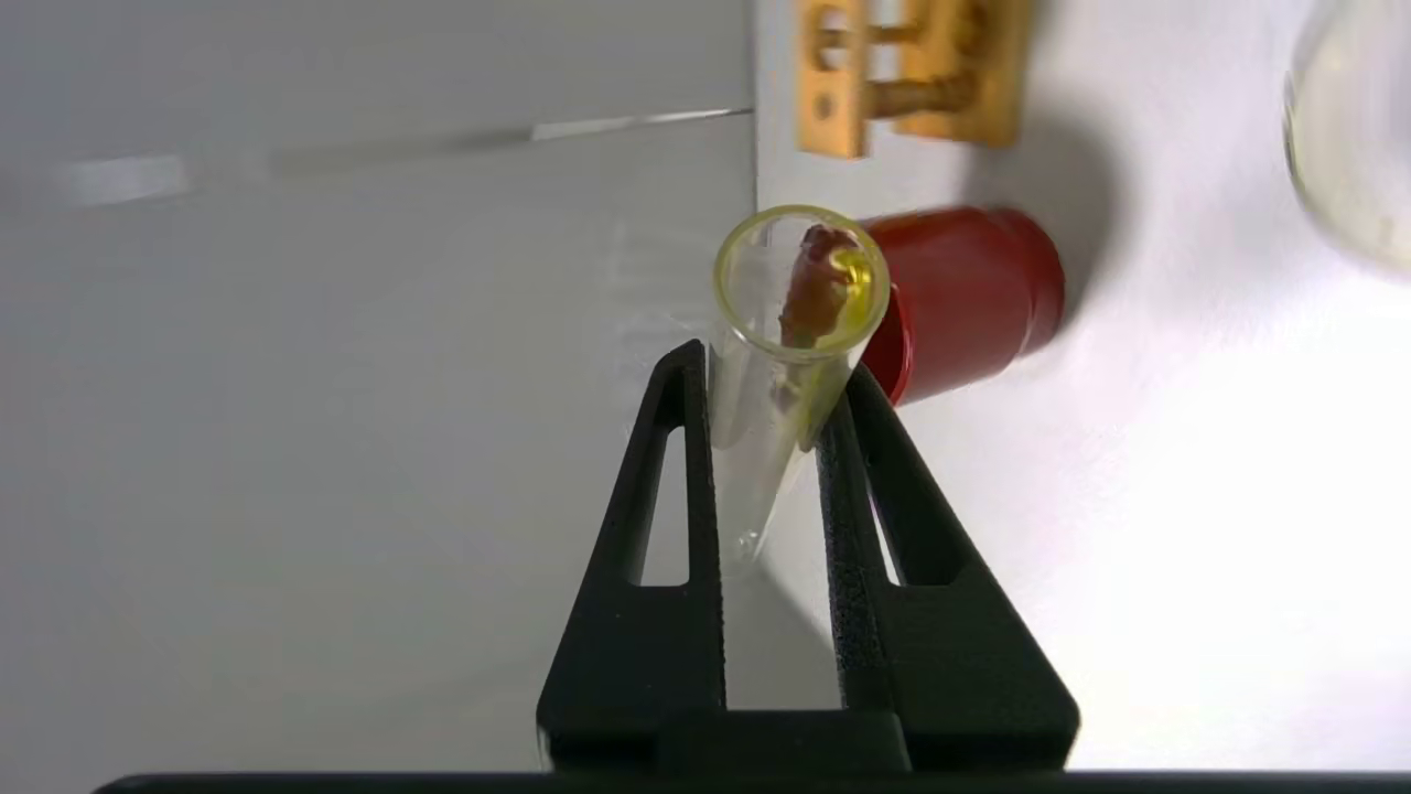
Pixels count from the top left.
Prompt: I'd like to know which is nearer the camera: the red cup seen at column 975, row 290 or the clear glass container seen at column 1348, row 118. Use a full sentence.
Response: Comparing the red cup seen at column 975, row 290 with the clear glass container seen at column 1348, row 118, the nearer to the camera is the clear glass container.

